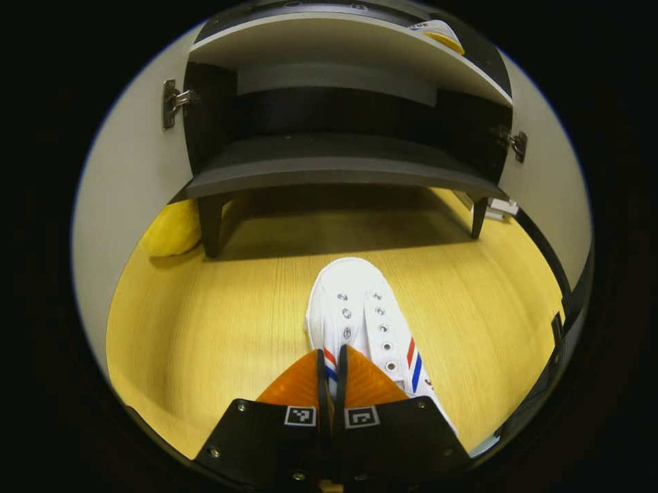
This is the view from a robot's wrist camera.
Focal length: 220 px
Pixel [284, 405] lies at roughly 6.6 cm from the camera.
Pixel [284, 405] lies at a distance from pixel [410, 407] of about 5.2 cm.
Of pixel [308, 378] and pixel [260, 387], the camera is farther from pixel [260, 387].
